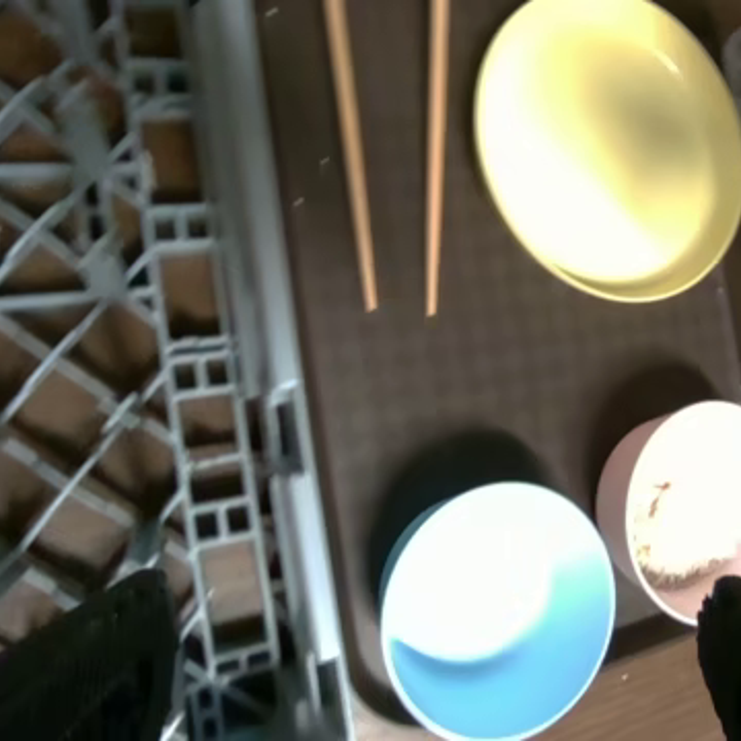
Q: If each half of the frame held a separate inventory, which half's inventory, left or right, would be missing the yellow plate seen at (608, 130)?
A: left
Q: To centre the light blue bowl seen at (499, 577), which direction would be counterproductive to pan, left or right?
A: left
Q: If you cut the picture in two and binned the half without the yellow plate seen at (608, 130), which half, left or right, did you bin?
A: left
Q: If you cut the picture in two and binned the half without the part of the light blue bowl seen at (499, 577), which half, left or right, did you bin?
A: left
